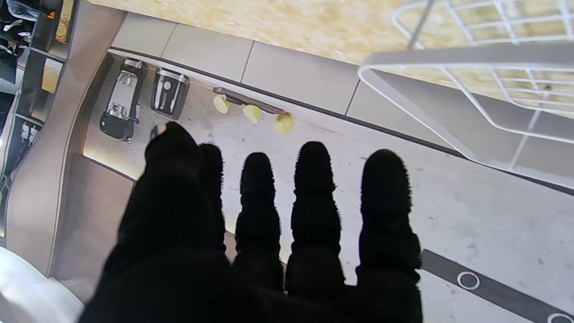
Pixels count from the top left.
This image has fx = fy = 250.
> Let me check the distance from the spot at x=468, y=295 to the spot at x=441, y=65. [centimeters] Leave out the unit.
46.5
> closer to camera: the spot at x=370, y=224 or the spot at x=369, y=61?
spot at x=370, y=224
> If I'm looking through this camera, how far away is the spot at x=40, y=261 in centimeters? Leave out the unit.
79.8
